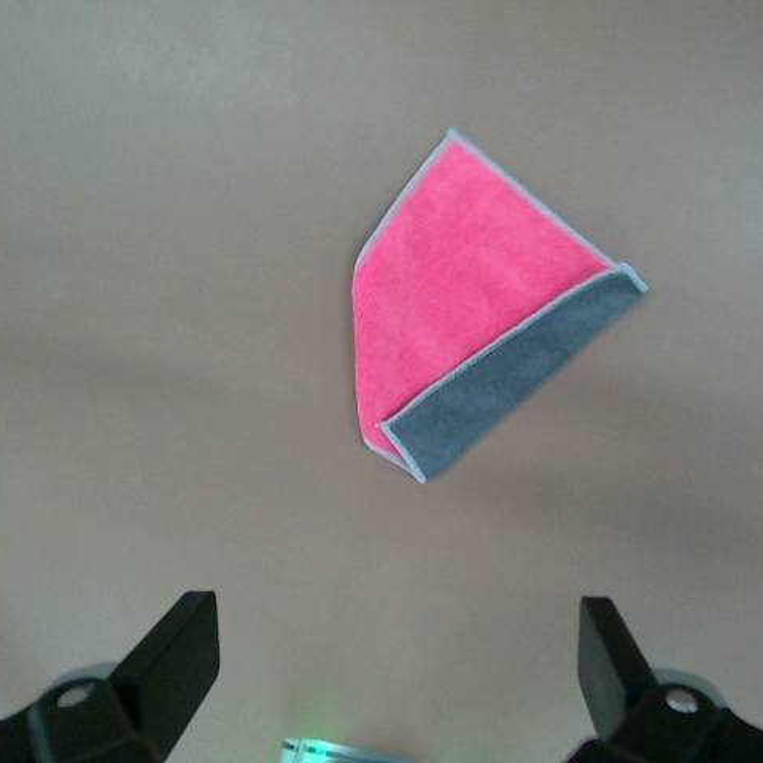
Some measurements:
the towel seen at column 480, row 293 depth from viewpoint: 49 cm
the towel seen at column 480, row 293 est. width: 24 cm
